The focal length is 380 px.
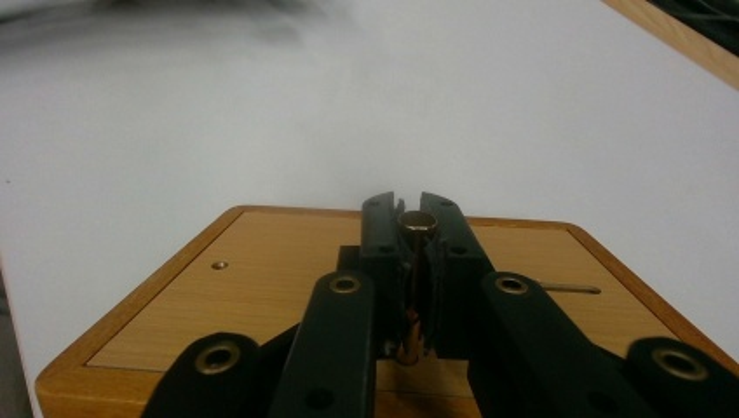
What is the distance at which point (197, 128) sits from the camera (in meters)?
0.244

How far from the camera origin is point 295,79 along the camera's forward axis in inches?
10.75

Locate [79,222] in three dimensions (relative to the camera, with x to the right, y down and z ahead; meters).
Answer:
(-0.157, 0.007, 0.203)

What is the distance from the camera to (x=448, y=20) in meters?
0.327

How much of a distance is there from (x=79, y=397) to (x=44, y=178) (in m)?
0.198

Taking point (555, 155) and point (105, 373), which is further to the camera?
point (555, 155)

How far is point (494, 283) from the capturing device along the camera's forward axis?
0.235ft

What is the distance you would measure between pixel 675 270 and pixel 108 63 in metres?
0.391

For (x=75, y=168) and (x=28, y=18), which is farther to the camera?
(x=28, y=18)

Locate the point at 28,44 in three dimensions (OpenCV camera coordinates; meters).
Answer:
(-0.242, -0.117, 0.269)

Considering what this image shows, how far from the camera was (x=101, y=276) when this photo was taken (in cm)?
18.9

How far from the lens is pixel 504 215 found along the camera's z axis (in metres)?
0.228

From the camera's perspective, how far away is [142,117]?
244 mm

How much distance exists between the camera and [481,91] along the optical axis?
0.928ft

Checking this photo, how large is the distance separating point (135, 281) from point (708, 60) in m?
0.487

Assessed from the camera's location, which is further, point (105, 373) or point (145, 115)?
point (145, 115)

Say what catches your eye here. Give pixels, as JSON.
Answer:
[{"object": "flat rectangular wooden board", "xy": [262, 288]}, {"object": "small brass-coloured metal pin", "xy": [417, 222]}]

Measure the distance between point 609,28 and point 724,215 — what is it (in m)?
0.195
